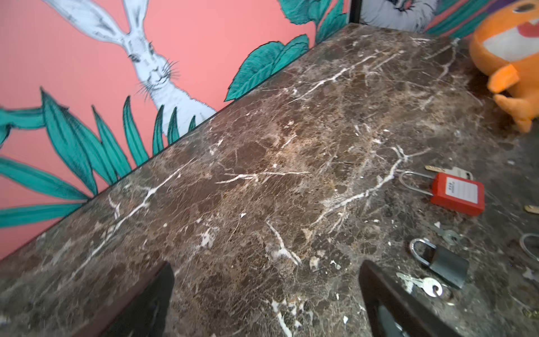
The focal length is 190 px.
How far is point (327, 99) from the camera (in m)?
0.426
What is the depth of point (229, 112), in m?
0.473
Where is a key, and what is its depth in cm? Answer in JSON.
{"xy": [455, 171], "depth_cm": 27.2}
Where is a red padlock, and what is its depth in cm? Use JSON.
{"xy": [457, 193], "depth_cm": 23.7}
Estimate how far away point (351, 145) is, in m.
0.340
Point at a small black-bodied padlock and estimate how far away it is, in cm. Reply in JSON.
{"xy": [448, 264], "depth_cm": 20.5}
